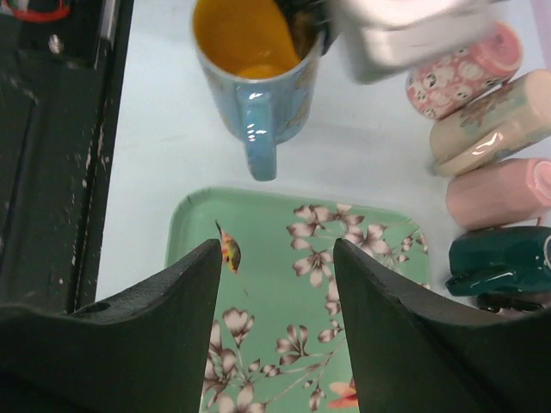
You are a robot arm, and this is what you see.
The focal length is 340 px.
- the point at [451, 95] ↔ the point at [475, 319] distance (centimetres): 46.2
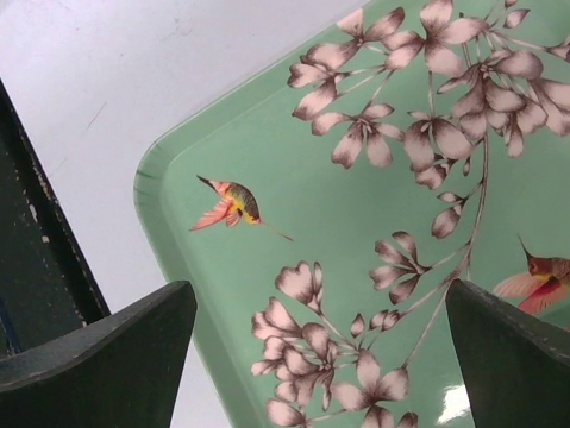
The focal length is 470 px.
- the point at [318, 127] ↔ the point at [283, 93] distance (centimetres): 3.7
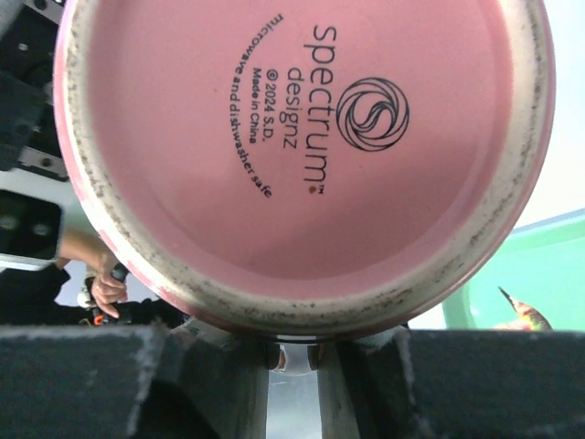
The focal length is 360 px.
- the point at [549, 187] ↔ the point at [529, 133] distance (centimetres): 23.4
